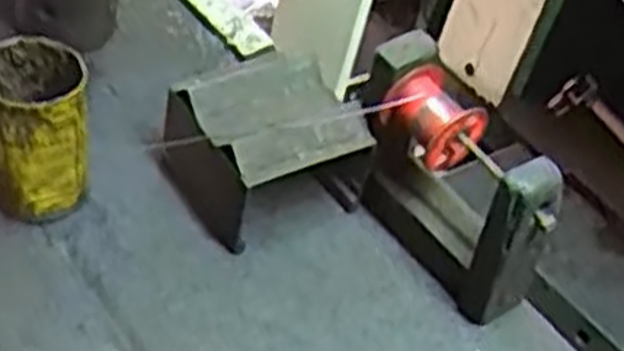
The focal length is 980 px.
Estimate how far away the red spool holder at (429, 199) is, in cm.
70.7
